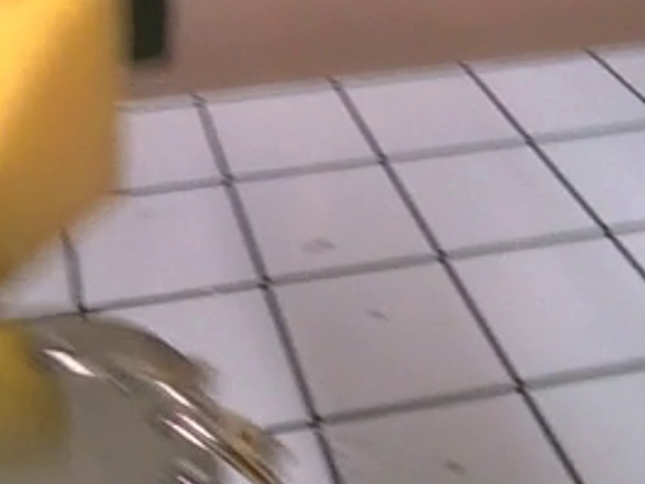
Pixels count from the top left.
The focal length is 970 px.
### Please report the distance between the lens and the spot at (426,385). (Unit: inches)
Roughly 18.4in from the viewpoint.

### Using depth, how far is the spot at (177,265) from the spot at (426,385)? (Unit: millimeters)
The distance is about 152mm.

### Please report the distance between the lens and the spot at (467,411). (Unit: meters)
Around 0.454m.

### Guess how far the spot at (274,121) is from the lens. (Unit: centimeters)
Estimated at 65.3cm.

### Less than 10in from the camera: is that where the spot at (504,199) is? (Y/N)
N

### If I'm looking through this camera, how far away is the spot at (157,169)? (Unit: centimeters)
About 60.2cm.

